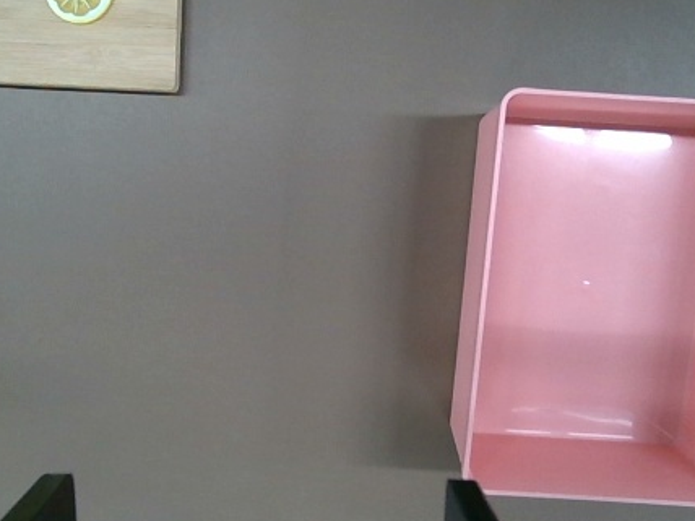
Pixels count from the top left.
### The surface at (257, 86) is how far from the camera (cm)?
56.2

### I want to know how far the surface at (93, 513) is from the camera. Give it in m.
0.614

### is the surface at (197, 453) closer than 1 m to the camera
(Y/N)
Y

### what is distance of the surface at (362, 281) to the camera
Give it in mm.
592

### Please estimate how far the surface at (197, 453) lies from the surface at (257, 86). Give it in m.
0.356

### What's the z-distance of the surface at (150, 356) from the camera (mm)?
593

